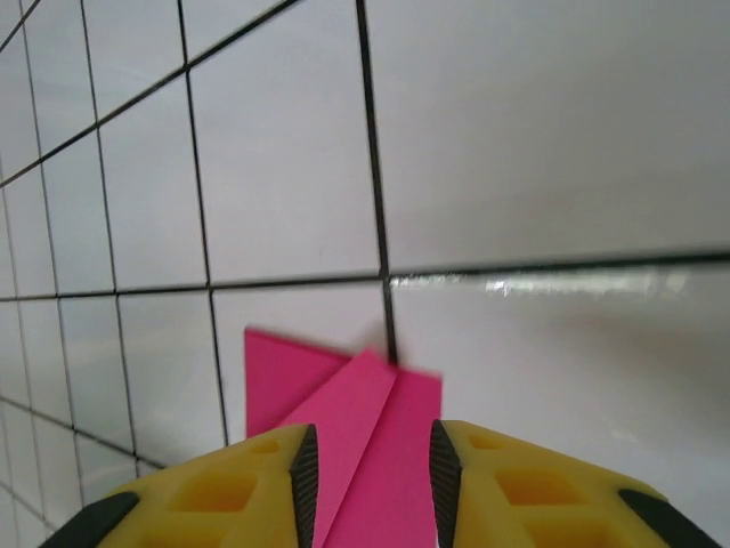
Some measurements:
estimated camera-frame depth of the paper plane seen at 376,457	15.3 centimeters
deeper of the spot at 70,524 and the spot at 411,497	The spot at 411,497
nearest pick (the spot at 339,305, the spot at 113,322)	The spot at 339,305
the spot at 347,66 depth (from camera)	14.6 centimeters
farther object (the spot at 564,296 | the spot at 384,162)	The spot at 384,162
